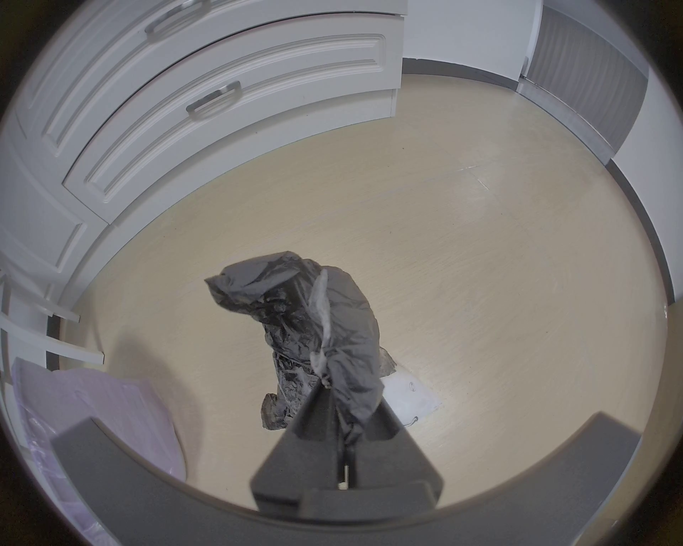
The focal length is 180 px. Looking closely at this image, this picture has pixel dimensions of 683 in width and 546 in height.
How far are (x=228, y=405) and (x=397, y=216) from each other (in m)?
0.349

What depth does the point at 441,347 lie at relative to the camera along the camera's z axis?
0.619 feet

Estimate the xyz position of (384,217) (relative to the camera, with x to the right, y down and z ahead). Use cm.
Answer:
(6.4, -8.2, 26.3)

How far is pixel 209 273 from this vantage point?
0.835 feet

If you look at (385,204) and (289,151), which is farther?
(289,151)

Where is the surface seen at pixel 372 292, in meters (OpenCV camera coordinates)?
(0.037, 0.023, 0.221)

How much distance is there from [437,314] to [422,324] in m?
0.022

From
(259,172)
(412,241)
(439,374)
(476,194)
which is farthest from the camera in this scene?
(259,172)

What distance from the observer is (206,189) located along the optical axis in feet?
1.126

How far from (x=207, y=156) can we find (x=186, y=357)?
39.1 centimetres

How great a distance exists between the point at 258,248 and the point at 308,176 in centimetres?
16.4

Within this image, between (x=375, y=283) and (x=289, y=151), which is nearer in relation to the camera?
(x=375, y=283)

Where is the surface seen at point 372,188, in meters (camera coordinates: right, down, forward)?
(0.052, -0.142, 0.289)

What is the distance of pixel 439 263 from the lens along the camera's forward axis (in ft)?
0.748

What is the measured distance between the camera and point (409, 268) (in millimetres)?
229

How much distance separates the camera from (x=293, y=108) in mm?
296

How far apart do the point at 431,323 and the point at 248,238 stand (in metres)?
0.287

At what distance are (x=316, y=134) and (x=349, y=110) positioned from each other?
9.7 cm

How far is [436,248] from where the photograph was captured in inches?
9.33

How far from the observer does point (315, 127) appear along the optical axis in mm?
355

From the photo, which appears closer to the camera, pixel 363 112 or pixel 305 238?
pixel 305 238

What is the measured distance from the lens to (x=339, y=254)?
24.5 cm

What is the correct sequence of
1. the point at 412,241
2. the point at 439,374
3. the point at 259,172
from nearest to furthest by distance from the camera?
the point at 439,374 < the point at 412,241 < the point at 259,172
